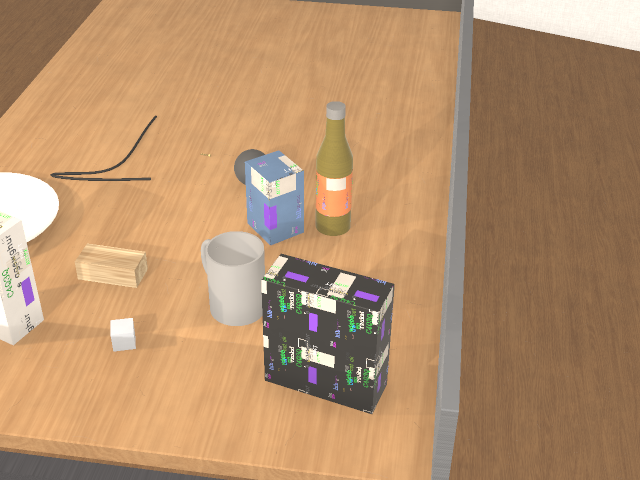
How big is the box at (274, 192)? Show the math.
Actual span ≈ 15.0 cm
Endpoints: (274, 152), (274, 243)
Apparent span = 243 - 152 = 91 px
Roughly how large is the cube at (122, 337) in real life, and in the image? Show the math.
Actual span ≈ 4.4 cm
Endpoints: (121, 319), (124, 349)
Apparent span = √((124 - 121)² + (349 - 319)²) = 30 px
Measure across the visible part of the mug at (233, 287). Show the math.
Actual span ≈ 14.0 cm
Endpoints: (233, 231), (233, 325)
Apparent span = 325 - 231 = 94 px
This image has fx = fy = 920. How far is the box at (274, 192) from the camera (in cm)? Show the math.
Depth = focal length × actual span / apparent span = 920 × 15.0 / 91 = 151.6 cm
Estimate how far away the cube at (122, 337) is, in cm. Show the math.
Depth = focal length × actual span / apparent span = 920 × 4.4 / 30 = 134.9 cm
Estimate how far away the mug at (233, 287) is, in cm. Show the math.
Depth = focal length × actual span / apparent span = 920 × 14.0 / 94 = 137.0 cm
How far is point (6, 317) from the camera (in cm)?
130.2
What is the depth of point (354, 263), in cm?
149.6
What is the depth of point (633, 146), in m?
3.506
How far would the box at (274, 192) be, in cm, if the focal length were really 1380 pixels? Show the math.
Depth = focal length × actual span / apparent span = 1380 × 15.0 / 91 = 227.5 cm
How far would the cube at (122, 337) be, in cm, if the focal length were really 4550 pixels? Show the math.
Depth = focal length × actual span / apparent span = 4550 × 4.4 / 30 = 667.3 cm
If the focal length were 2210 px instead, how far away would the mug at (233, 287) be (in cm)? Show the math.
Depth = focal length × actual span / apparent span = 2210 × 14.0 / 94 = 329.1 cm
